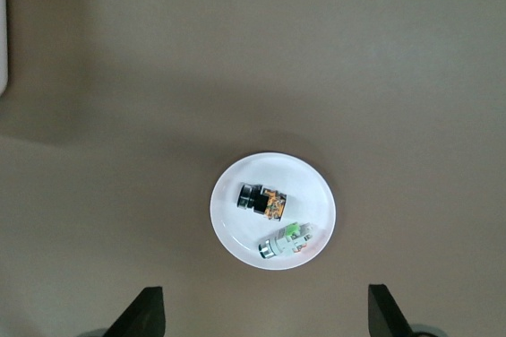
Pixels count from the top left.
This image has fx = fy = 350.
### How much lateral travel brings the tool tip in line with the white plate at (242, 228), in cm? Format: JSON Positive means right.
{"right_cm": -5.7}

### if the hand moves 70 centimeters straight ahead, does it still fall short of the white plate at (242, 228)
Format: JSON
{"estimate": false}

